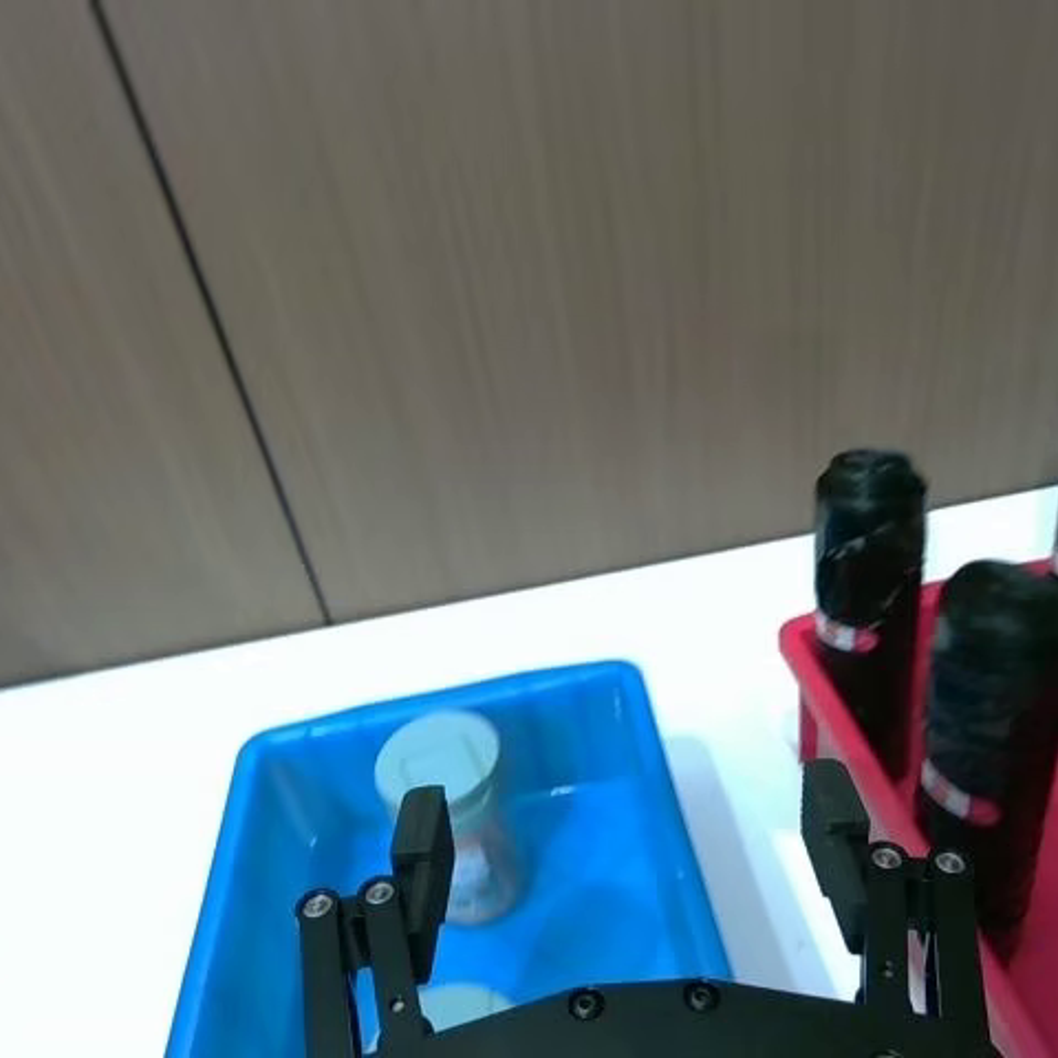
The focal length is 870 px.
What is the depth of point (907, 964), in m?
0.145
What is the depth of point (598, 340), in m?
0.497
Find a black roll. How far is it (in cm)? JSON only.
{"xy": [867, 490], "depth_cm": 32.8}
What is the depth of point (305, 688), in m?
0.519
